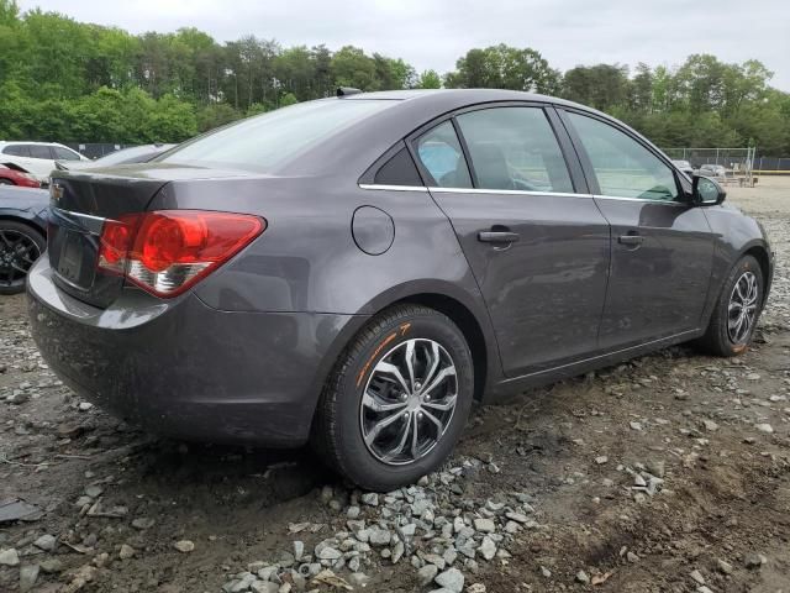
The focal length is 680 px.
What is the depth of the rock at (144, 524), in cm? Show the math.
Edges: (131, 524), (155, 523)
True size ≈ 8.6 cm
Size in the image = √((155 - 131)² + (524 - 523)²) = 24 px
Distance from the camera = focal length · true size / size in the image = 680 · 8.6 / 24 = 243.7 cm
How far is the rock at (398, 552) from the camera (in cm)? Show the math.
Edges: (402, 542), (392, 563)
True size ≈ 8.1 cm
Size in the image = √((402 - 392)² + (563 - 542)²) = 23 px
Distance from the camera = focal length · true size / size in the image = 680 · 8.1 / 23 = 239.5 cm
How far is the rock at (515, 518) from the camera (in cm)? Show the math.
Edges: (505, 513), (528, 521)
True size ≈ 9.3 cm
Size in the image = √((528 - 505)² + (521 - 513)²) = 24 px
Distance from the camera = focal length · true size / size in the image = 680 · 9.3 / 24 = 263.5 cm
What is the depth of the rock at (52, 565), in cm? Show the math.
Edges: (39, 565), (63, 565)
True size ≈ 7.8 cm
Size in the image = 63 - 39 = 24 px
Distance from the camera = focal length · true size / size in the image = 680 · 7.8 / 24 = 221.0 cm
